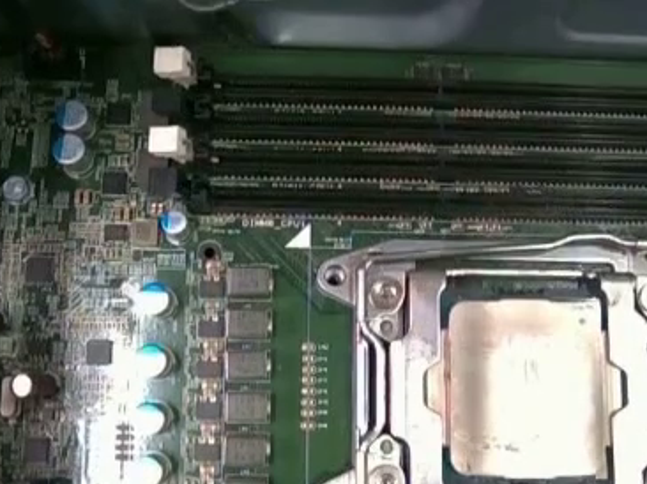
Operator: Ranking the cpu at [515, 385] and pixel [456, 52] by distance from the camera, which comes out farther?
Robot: Pixel [456, 52]
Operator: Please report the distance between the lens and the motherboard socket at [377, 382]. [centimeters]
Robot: 17.4 centimeters
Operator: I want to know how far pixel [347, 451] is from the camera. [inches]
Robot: 6.8 inches
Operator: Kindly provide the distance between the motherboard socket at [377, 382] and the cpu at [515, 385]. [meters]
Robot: 0.034 meters
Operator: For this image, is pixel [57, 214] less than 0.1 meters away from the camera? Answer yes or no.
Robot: No
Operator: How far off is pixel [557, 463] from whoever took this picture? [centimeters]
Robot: 16.7 centimeters
